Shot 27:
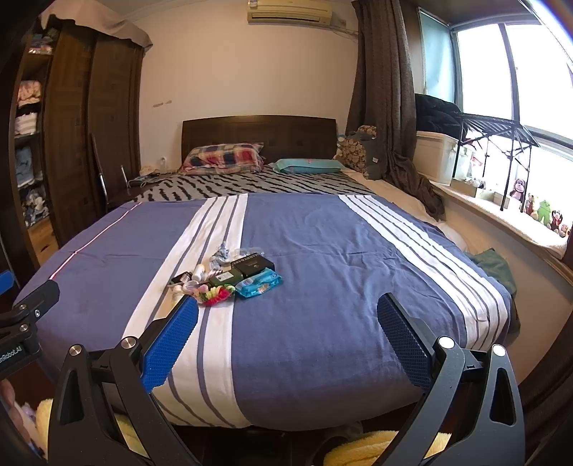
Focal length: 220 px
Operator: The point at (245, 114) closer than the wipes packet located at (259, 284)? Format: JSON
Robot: {"value": false}
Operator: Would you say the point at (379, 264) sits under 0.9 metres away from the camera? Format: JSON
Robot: {"value": true}
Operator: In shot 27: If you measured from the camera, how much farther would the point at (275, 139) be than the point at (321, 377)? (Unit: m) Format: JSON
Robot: {"value_m": 1.622}
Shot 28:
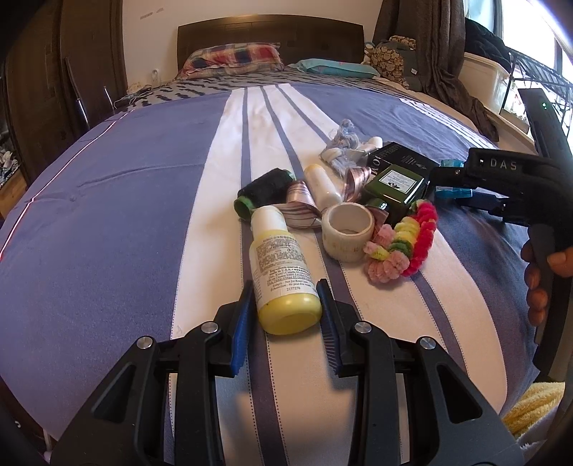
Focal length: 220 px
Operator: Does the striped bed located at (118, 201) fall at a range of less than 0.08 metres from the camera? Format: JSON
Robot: {"value": false}
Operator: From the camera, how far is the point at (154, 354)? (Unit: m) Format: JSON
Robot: {"value_m": 0.057}
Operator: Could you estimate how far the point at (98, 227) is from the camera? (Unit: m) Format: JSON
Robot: {"value_m": 0.157}
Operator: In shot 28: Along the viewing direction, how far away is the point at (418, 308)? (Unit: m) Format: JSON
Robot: {"value_m": 0.108}
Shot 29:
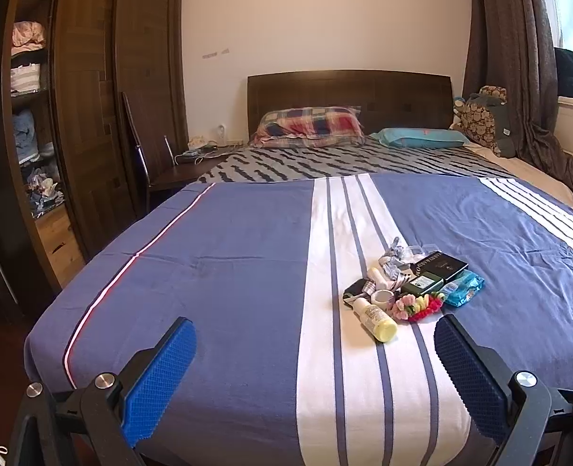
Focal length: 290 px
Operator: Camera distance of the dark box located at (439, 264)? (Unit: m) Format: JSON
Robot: {"value_m": 0.441}
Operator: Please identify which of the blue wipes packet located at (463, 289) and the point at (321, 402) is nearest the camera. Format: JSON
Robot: {"value": "point at (321, 402)"}
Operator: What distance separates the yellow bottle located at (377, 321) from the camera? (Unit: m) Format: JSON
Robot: {"value_m": 0.336}
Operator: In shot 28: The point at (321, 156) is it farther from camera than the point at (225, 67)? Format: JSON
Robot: {"value": false}
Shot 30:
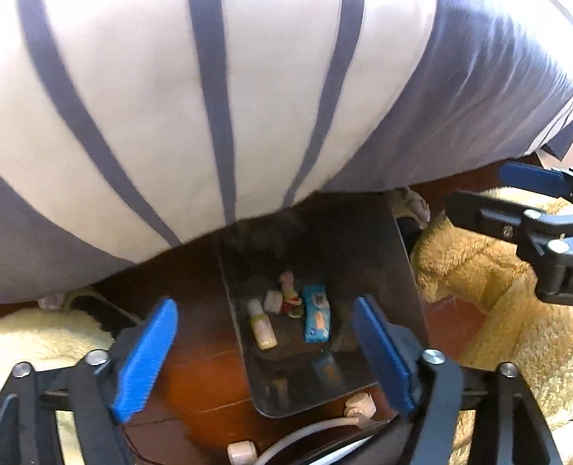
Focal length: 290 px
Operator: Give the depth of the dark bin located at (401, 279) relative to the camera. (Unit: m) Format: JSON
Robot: {"value_m": 0.294}
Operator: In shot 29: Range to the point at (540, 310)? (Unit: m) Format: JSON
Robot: {"value_m": 0.307}
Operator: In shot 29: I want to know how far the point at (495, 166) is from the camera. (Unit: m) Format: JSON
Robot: {"value_m": 1.127}
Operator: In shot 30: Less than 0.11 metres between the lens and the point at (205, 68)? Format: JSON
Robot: {"value": true}
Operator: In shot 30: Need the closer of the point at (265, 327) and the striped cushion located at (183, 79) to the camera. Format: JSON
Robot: {"value": "striped cushion located at (183, 79)"}
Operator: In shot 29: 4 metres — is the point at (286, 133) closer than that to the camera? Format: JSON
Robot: {"value": true}
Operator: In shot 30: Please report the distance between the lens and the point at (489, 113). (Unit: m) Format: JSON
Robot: {"value_m": 0.175}
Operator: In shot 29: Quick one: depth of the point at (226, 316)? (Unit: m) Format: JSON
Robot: {"value_m": 0.419}
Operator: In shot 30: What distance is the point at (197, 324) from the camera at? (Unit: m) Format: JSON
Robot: {"value_m": 0.430}
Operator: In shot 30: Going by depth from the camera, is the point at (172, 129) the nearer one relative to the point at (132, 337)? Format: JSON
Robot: {"value": false}
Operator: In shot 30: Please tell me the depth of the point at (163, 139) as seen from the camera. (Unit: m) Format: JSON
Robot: {"value_m": 0.105}
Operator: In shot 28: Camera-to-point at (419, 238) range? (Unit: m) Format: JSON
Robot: {"value_m": 0.120}
